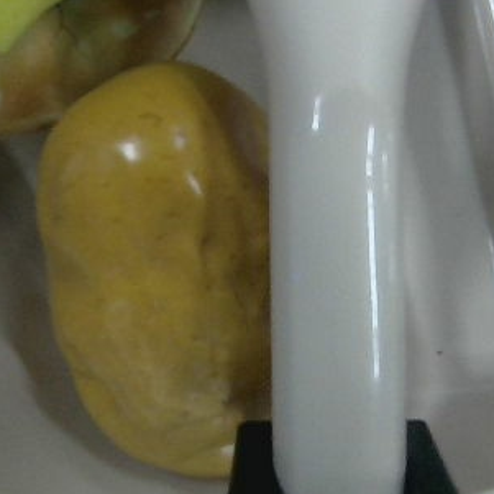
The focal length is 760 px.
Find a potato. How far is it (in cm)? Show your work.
Location: (160, 307)
Edges: (151, 64), (156, 467)
Apparent size = √((156 − 151)² + (467 − 64)²) = 403 px
True size ≈ 8.2 cm
Depth = focal length × true size ÷ apparent size = 760 × 8.2 ÷ 403 = 15.5 cm
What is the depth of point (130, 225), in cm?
13.8
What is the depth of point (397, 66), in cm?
12.7
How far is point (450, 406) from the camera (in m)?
0.212
